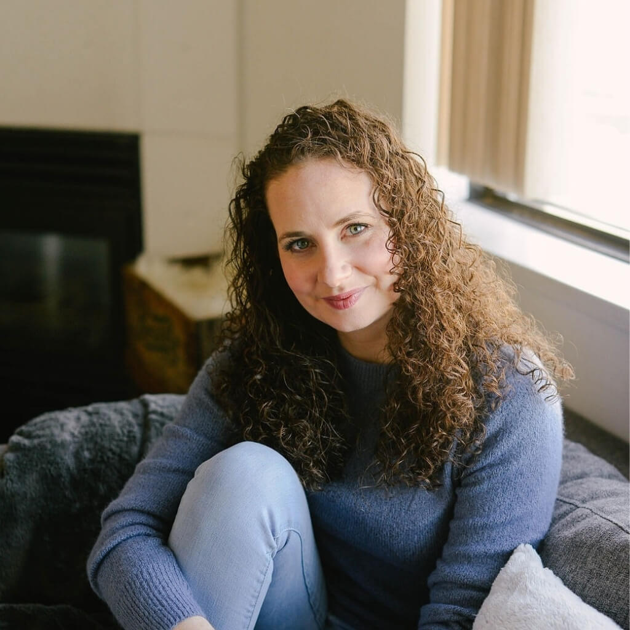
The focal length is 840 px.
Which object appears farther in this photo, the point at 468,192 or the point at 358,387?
the point at 468,192

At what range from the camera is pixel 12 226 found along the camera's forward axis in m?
3.03

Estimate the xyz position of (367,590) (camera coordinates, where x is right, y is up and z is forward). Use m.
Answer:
(0.08, -0.44, 1.33)

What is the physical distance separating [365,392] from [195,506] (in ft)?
1.03

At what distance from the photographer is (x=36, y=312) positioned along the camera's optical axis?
3154 mm

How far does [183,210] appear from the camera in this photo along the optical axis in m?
2.88

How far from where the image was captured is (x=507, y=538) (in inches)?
44.5

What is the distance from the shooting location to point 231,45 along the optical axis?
2.72 m

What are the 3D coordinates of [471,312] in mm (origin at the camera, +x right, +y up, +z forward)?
(232, 3, 1248)

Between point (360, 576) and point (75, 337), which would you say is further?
point (75, 337)

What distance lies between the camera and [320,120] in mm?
1186

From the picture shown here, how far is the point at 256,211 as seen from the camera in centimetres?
130

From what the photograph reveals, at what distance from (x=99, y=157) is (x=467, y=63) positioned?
4.80 feet

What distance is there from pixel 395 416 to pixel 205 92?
184 centimetres

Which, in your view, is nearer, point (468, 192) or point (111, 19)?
point (468, 192)

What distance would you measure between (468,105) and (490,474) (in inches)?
40.6

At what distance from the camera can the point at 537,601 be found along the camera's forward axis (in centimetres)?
105

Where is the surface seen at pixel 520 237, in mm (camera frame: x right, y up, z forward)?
(459, 173, 1889)

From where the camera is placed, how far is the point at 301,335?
52.7 inches

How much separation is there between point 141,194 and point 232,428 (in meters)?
1.70

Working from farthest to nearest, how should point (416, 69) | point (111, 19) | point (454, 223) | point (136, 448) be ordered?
point (111, 19) > point (416, 69) > point (136, 448) > point (454, 223)

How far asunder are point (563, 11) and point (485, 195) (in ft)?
2.01

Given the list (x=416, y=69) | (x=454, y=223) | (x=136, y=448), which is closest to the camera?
(x=454, y=223)
